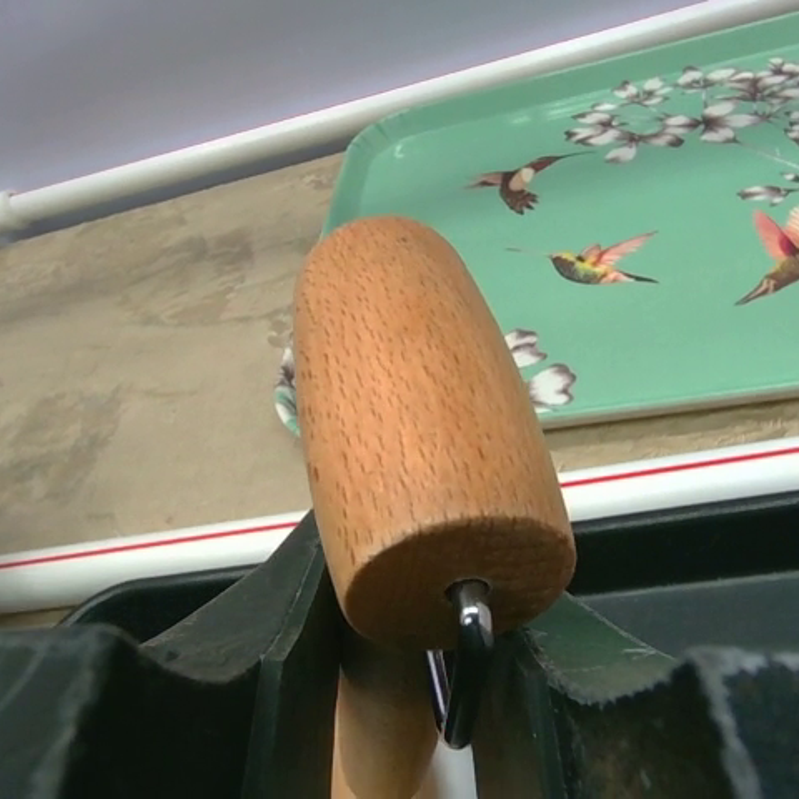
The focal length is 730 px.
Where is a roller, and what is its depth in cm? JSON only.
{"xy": [435, 486], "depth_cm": 7.7}
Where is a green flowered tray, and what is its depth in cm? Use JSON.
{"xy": [773, 208], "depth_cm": 34.4}
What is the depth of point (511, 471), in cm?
8.1
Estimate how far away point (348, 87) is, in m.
0.538
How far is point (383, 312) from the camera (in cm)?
9.4
